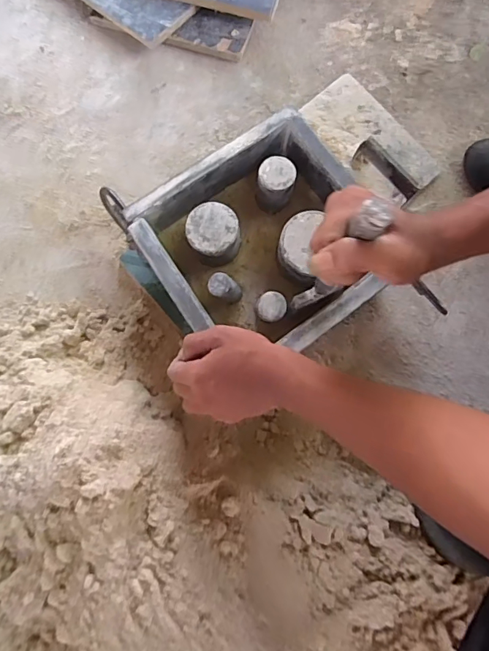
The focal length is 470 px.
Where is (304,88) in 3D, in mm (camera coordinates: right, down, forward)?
(91, -363, 641)

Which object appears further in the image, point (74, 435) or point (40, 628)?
point (40, 628)

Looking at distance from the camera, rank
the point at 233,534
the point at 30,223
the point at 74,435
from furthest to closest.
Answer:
the point at 30,223
the point at 233,534
the point at 74,435

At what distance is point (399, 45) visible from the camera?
25.22 inches

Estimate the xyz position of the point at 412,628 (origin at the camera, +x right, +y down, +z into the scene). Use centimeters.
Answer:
(17.8, 29.8, 56.8)

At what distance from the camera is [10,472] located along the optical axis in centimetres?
52.4

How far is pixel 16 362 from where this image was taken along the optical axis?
0.592m

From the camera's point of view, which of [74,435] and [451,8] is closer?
[74,435]

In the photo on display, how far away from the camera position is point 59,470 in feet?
1.605

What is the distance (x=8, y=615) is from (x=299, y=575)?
289 mm

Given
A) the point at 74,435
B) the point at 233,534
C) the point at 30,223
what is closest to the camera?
the point at 74,435

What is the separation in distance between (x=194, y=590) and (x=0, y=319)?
0.379 m

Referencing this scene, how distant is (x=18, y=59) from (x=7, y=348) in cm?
42.1

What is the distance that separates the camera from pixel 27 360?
59.2 cm

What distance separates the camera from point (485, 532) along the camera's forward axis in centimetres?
26.7

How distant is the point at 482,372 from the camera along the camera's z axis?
621 millimetres

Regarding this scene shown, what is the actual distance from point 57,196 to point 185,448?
0.373 meters

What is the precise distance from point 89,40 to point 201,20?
17.4cm

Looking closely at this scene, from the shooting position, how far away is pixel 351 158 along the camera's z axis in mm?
633

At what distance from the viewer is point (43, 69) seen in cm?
64.0

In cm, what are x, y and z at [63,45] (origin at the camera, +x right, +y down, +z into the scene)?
(-27.6, -42.7, 64.2)

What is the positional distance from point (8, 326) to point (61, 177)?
208 millimetres

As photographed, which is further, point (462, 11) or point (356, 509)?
point (462, 11)
